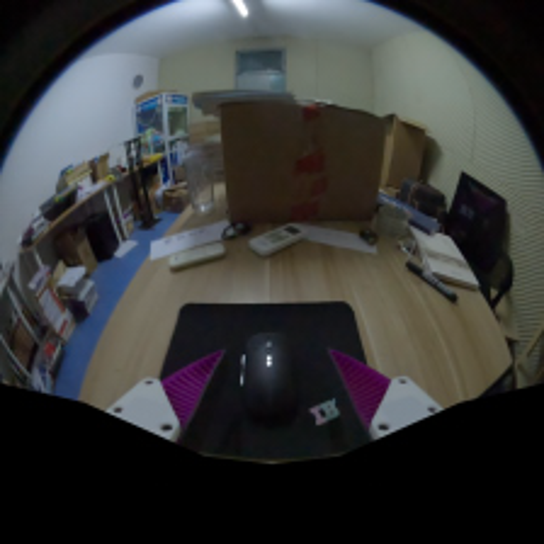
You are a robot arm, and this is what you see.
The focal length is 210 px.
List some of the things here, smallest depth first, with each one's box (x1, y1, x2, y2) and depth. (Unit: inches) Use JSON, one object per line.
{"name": "black mouse pad", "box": [160, 304, 369, 461], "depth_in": 6.8}
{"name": "black computer mouse", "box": [240, 333, 296, 425], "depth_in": 7.2}
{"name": "black marker pen", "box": [406, 260, 457, 304], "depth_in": 14.5}
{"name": "open notebook", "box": [410, 226, 478, 289], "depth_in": 15.5}
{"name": "white remote control", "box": [170, 243, 226, 270], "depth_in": 16.3}
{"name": "cardboard box", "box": [221, 102, 386, 223], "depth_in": 16.9}
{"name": "white remote control", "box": [248, 223, 304, 257], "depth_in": 17.2}
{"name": "white paper sheet", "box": [151, 221, 228, 260], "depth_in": 17.9}
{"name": "white paper sheet", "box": [299, 223, 376, 255], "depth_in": 18.5}
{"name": "clear glass cup", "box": [185, 146, 216, 214], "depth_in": 20.0}
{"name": "cardboard box", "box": [381, 114, 427, 189], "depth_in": 58.5}
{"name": "cardboard box", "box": [163, 187, 189, 214], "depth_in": 94.2}

